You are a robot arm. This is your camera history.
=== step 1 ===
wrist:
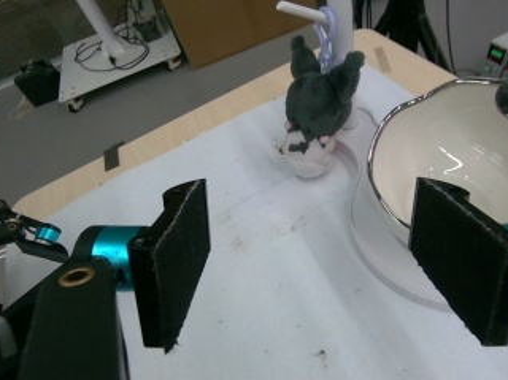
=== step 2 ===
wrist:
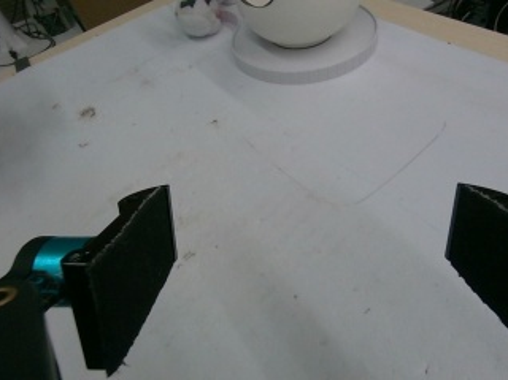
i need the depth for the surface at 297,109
32.6 centimeters
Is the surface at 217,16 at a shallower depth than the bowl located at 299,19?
no
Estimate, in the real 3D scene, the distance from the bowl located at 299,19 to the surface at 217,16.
16.8 centimeters
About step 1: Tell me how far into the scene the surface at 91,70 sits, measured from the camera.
195.7 centimeters
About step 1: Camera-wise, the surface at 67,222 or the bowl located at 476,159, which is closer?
the bowl located at 476,159
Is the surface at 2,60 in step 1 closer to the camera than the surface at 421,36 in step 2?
no
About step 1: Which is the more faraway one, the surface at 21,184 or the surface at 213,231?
the surface at 21,184
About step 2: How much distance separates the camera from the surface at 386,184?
25.5 centimeters
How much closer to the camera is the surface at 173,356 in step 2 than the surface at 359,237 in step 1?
8.0 centimeters
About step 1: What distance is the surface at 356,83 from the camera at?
28.5 centimeters
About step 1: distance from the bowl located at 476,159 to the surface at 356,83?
11.8 centimeters
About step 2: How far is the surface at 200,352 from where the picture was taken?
20.5 centimeters
